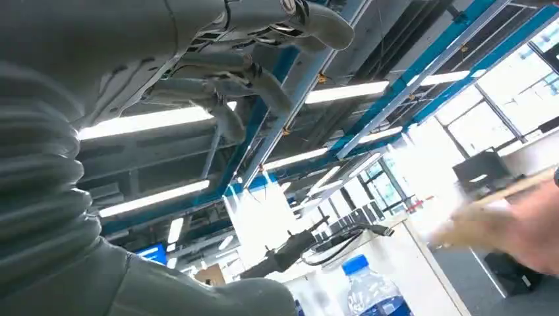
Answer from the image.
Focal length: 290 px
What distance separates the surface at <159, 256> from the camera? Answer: About 4950mm.
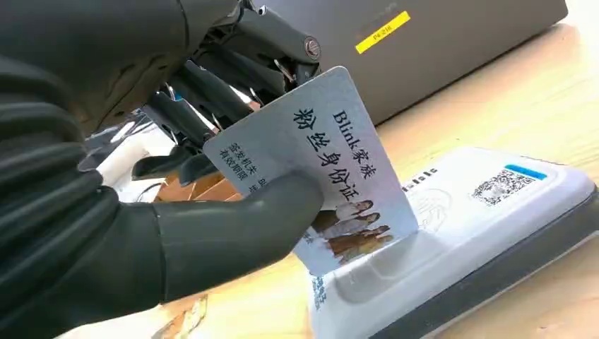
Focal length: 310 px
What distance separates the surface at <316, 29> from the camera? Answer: About 408mm.
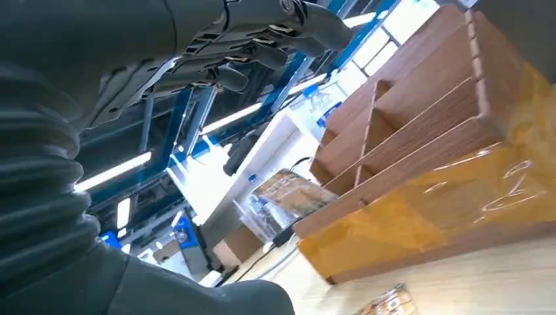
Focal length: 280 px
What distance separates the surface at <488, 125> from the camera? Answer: About 144mm.
